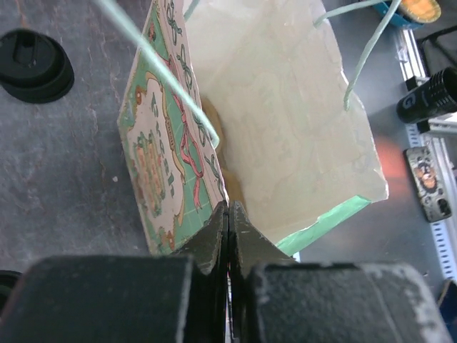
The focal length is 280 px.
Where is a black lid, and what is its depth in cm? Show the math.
Pixel: (37, 75)
Endpoints: (37, 33), (37, 103)
Size in pixels = 103 − 33 = 70 px
Actual size ≈ 8.8 cm
Depth = focal length × actual size ÷ size in pixels = 280 × 8.8 ÷ 70 = 35.2 cm
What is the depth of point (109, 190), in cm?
38.4
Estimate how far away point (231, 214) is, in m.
0.124
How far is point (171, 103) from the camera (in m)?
0.197
